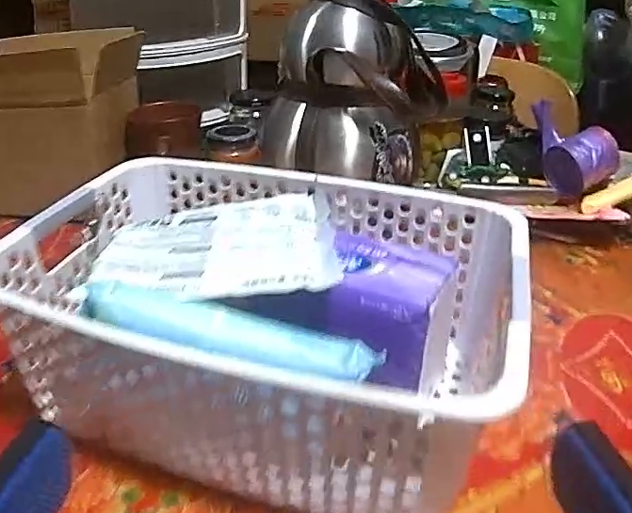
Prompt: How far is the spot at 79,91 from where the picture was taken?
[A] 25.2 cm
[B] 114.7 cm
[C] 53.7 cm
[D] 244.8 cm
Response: C

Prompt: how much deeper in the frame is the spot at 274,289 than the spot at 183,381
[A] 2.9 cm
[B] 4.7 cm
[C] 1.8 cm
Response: B

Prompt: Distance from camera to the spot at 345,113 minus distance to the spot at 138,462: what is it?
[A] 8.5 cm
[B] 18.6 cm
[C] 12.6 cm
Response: B

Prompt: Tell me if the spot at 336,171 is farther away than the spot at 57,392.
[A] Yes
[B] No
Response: A

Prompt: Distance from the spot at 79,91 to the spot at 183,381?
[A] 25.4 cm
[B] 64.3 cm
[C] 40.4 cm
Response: C

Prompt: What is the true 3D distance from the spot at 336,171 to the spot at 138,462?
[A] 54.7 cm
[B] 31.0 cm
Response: B

